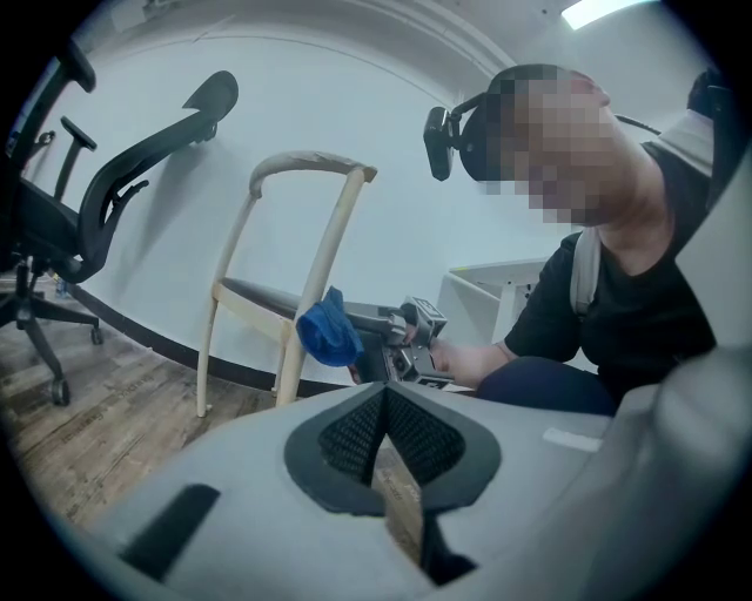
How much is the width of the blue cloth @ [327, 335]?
6.5 centimeters.
